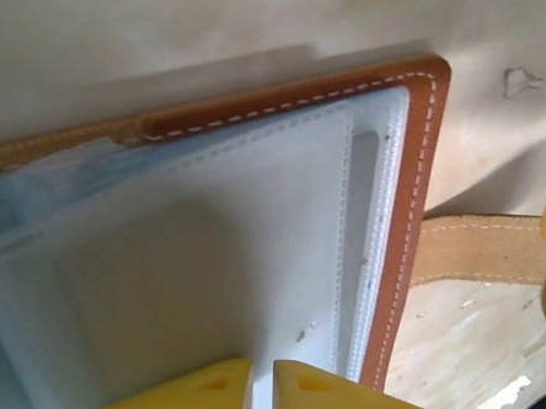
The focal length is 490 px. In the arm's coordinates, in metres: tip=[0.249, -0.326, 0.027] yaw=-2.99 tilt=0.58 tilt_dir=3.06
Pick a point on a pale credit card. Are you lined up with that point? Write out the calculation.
Pale credit card: pixel (182, 276)
Where the gripper would land: (231, 339)
Gap right in the image ≈ -0.013 m
Gap up in the image ≈ 0.030 m
Image right, in the arm's axes = (cos(yaw), sin(yaw)) = (cos(-2.99), sin(-2.99)) = (-0.989, -0.151)
Image up, in the arm's axes = (-sin(yaw), cos(yaw)) = (0.151, -0.989)
Move = gap right × image right + gap up × image up = -0.013 × (-0.989, -0.151) + 0.030 × (0.151, -0.989) = (0.017, -0.028) m
Target = tip + move = (0.249, -0.326) + (0.017, -0.028) = (0.266, -0.354) m
Distance to move = √(0.017² + (-0.028)²) = 0.033 m
Lined up (within 0.02 m)? 0.033 ≥ 0.02, so no
